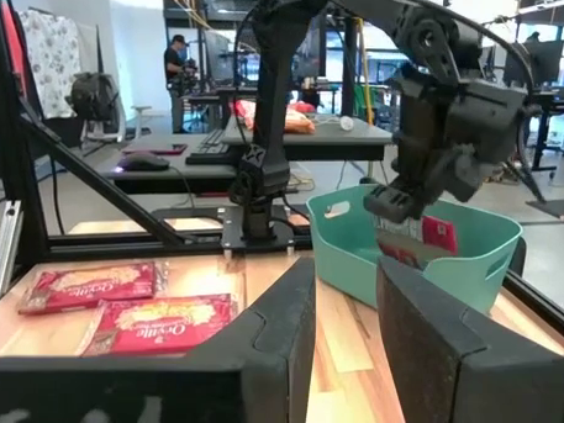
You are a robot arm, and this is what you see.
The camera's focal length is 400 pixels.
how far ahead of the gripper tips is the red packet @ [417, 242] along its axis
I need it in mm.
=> 379 millimetres
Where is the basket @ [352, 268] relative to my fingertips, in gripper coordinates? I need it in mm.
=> right 44 millimetres, down 214 millimetres, forward 377 millimetres
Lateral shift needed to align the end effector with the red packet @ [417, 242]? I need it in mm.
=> right 129 millimetres
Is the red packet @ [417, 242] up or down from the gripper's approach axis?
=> down
